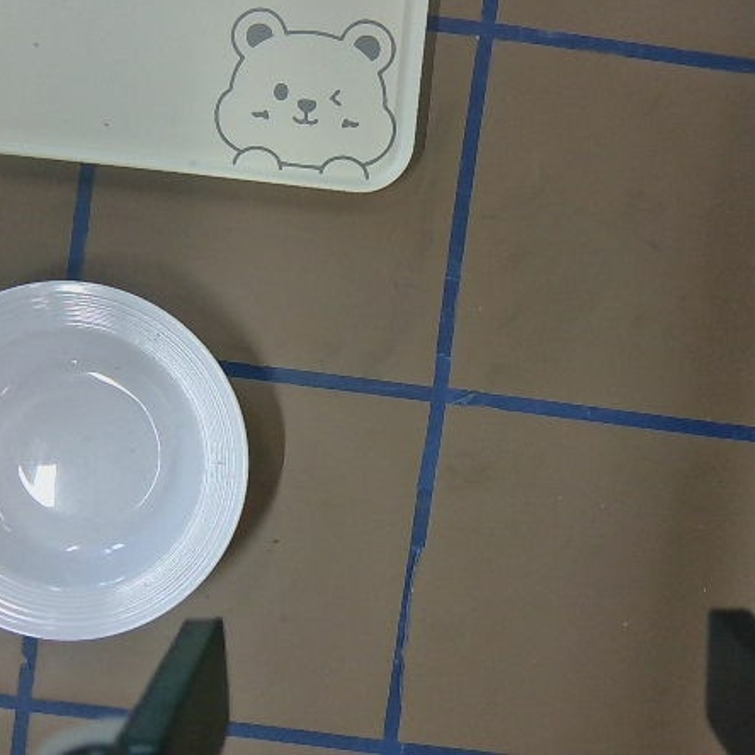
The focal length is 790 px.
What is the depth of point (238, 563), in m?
0.518
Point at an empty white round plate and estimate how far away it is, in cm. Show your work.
Location: (65, 461)
Edges: (66, 281), (66, 640)
Size in the image = 640 − 281 = 359 px
True size ≈ 22.2 cm
Depth = focal length × true size / size in the image = 790 × 22.2 / 359 = 48.9 cm
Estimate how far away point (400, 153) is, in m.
0.505
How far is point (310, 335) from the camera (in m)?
0.513
